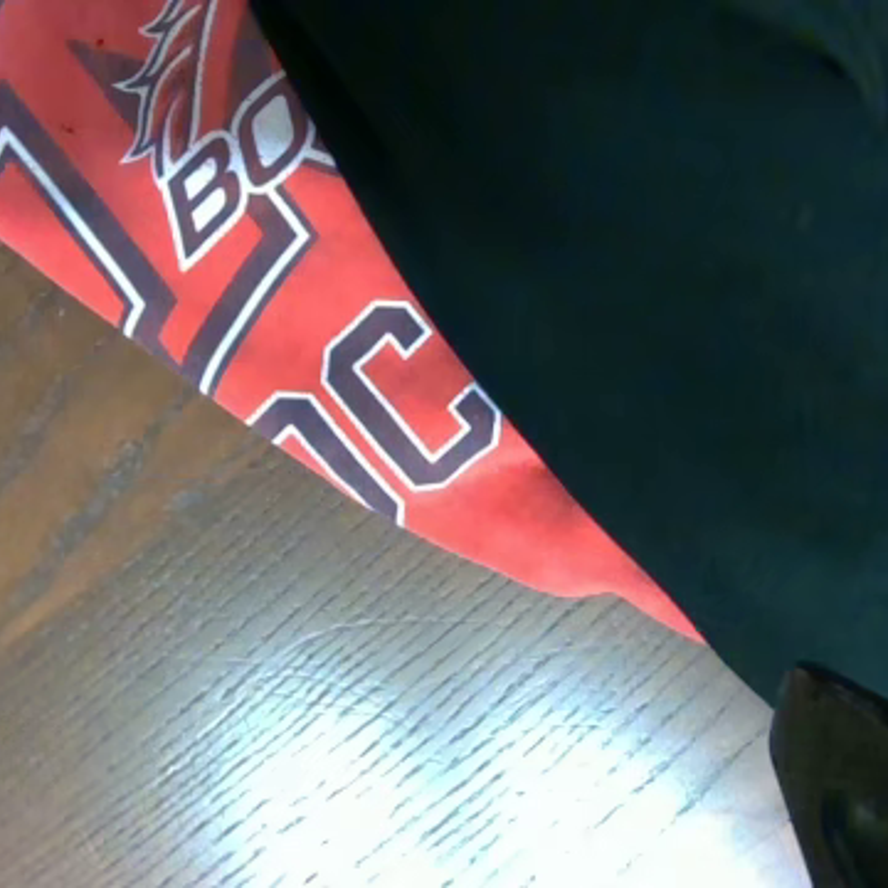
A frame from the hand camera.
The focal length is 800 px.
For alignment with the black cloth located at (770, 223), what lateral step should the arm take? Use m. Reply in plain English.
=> For the black cloth: 0.099 m to the right.
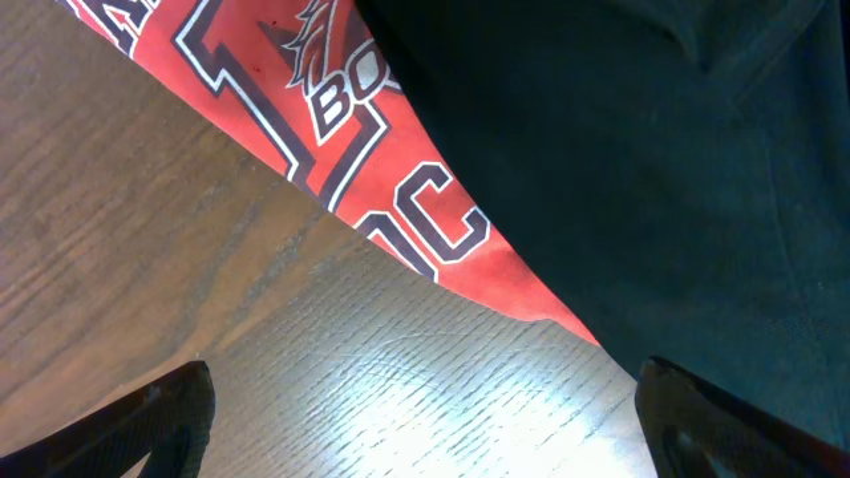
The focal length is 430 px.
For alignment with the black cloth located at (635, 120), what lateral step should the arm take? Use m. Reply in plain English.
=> For the black cloth: 0.097 m to the right.
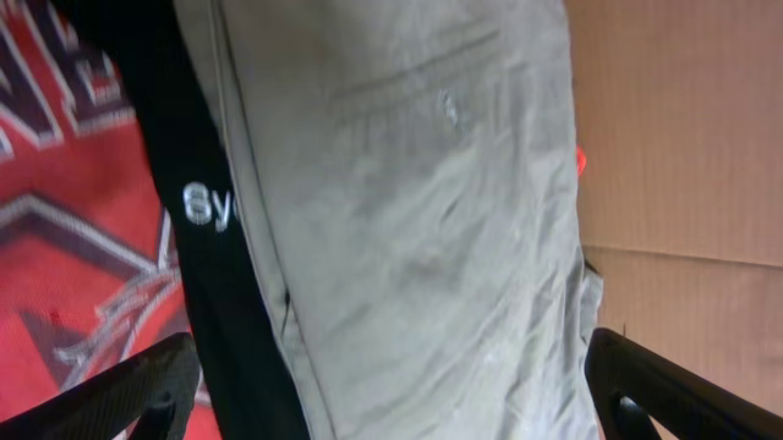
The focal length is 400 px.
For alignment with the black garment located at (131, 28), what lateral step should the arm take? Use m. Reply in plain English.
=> For the black garment: 0.077 m to the left.
